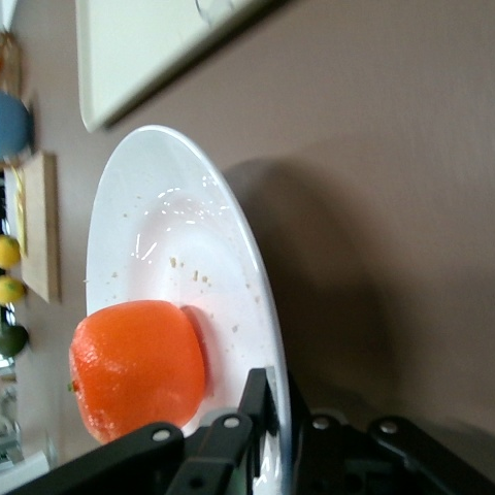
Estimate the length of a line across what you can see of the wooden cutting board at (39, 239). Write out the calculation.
Actual span ≈ 24.9 cm
Endpoints: (39, 152), (40, 296)
Span in pixels = √((40 − 39)² + (296 − 152)²) = 144 px
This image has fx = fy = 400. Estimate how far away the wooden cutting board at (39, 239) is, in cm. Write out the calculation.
Depth = focal length × actual span ÷ span in pixels = 400 × 24.9 ÷ 144 = 69.2 cm
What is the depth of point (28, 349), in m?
0.987
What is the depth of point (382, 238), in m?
0.151
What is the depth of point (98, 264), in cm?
26.0
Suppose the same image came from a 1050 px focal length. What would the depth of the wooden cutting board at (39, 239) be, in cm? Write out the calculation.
Depth = focal length × actual span ÷ span in pixels = 1050 × 24.9 ÷ 144 = 181.6 cm
